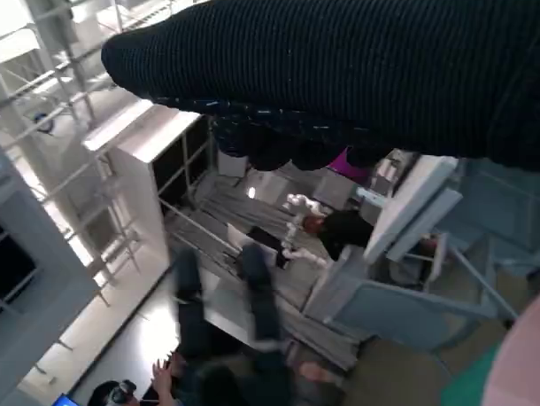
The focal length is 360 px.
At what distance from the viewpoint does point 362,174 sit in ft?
6.178

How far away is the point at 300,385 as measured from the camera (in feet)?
11.822

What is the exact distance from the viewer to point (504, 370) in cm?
29.4

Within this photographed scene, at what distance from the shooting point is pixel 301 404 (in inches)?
138.31

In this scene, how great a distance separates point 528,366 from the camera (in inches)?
11.40

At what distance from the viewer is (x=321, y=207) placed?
10.807 feet
